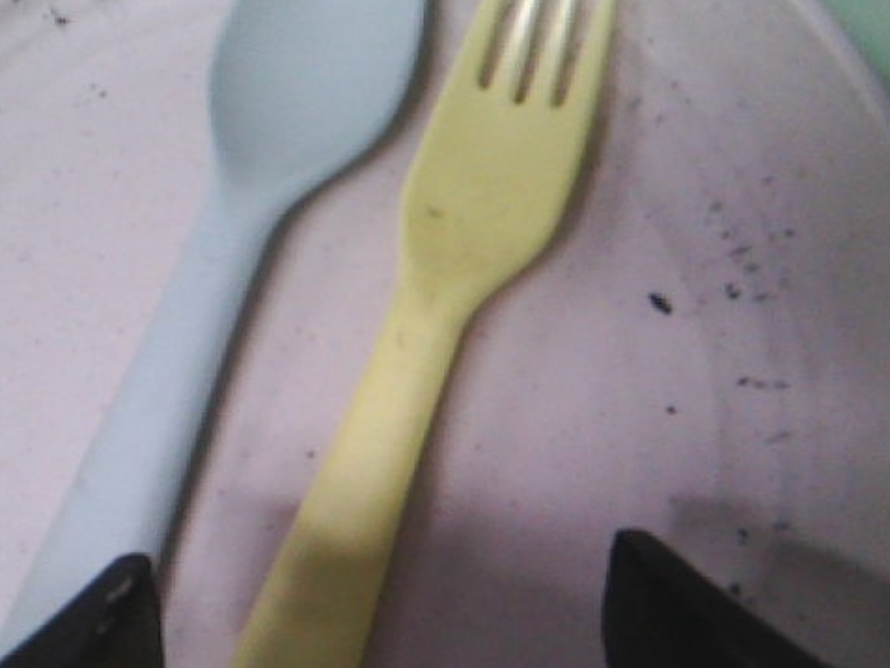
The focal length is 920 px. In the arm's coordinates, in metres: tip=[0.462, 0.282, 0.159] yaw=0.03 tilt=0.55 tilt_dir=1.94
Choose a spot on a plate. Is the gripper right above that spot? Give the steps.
Plate: pixel (728, 368)
Where the gripper would land: (428, 593)
Error right in the picture ≈ 0.046 m
Error up in the picture ≈ 0.033 m
Picture right, in the arm's axes = (cos(yaw), sin(yaw)) = (cos(0.03), sin(0.03)) = (1.000, 0.030)
Picture up, in the arm's axes = (-sin(yaw), cos(yaw)) = (-0.030, 1.000)
Move = error right × picture right + error up × picture up = 0.046 × (1.000, 0.030) + 0.033 × (-0.030, 1.000) = (0.045, 0.034) m
New position = tip + move = (0.462, 0.282) + (0.045, 0.034) = (0.507, 0.316) m
Length of the move = √(0.045² + 0.034²) = 0.056 m
Lined up (within 0.02 m)? 0.056 ≥ 0.02, so no
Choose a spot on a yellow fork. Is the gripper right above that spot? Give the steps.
Yellow fork: pixel (497, 163)
Where the gripper would land: (428, 593)
Error right in the picture ≈ 0.013 m
Error up in the picture ≈ 0.067 m
Picture right, in the arm's axes = (cos(yaw), sin(yaw)) = (cos(0.03), sin(0.03)) = (1.000, 0.030)
Picture up, in the arm's axes = (-sin(yaw), cos(yaw)) = (-0.030, 1.000)
Move = error right × picture right + error up × picture up = 0.013 × (1.000, 0.030) + 0.067 × (-0.030, 1.000) = (0.011, 0.067) m
New position = tip + move = (0.462, 0.282) + (0.011, 0.067) = (0.473, 0.349) m
Length of the move = √(0.011² + 0.067²) = 0.068 m
Lined up (within 0.02 m)? 0.068 ≥ 0.02, so no
